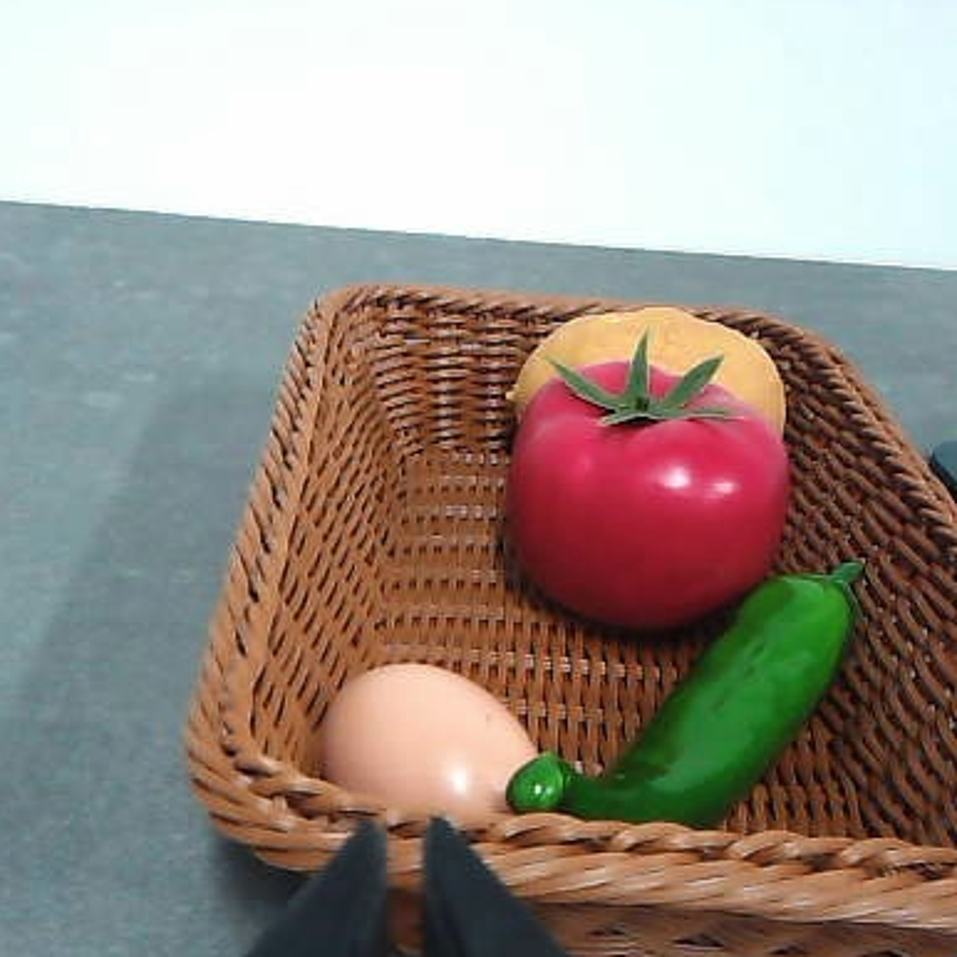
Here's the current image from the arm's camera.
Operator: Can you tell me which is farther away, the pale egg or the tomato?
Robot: The tomato
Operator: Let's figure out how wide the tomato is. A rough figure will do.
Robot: About 3 inches
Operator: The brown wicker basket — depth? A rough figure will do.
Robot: About 13 inches
